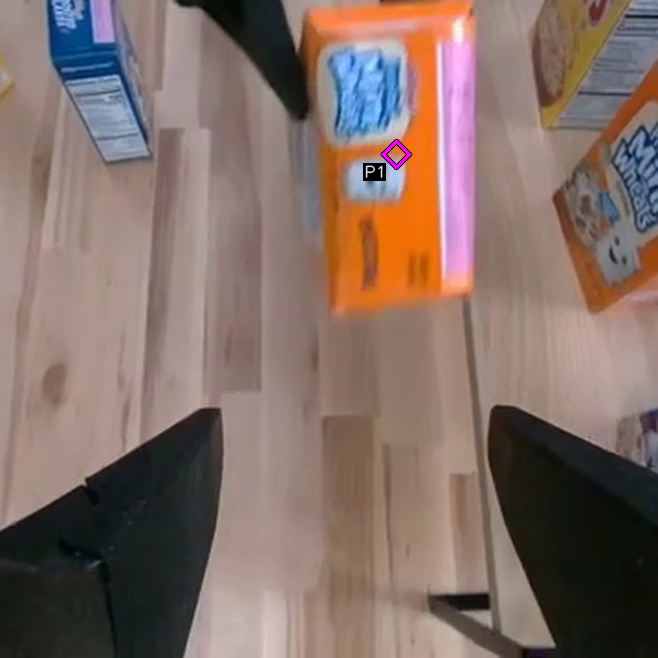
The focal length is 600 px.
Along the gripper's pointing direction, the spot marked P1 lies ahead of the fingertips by 5 centimetres.
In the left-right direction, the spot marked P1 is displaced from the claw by 1 centimetre to the right.
